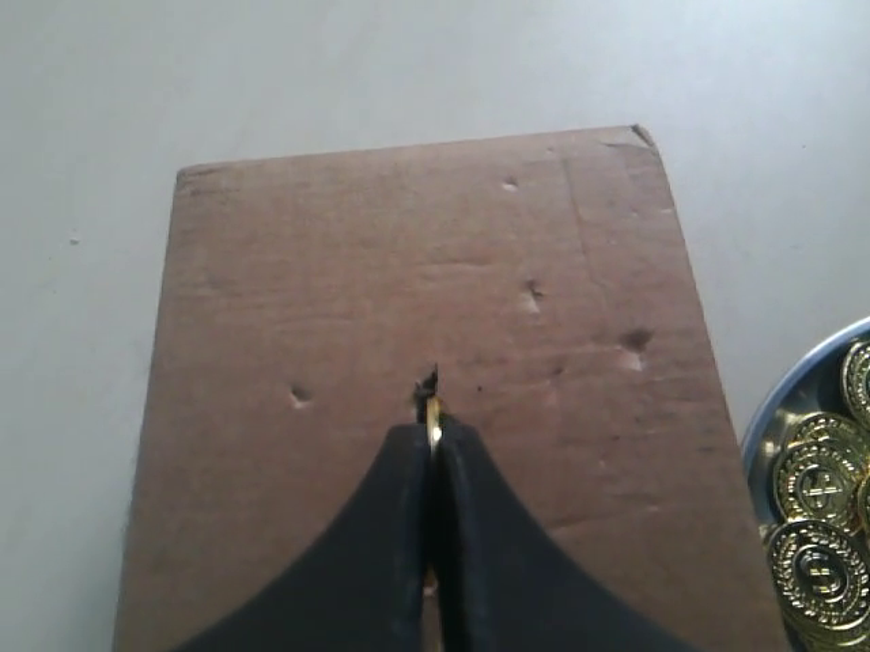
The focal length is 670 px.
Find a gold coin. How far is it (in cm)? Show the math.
Pixel: (817, 478)
Edge pixels: (774, 483), (857, 487)
Apparent span = sqrt((857 - 774)**2 + (487 - 483)**2) = 83 px
Physical span ~ 2.7 cm
Distance = focal length * physical span / apparent span = 670 * 2.7 / 83 = 21.8 cm
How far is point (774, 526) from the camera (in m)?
0.223
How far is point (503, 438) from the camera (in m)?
0.145
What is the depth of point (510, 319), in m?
0.158
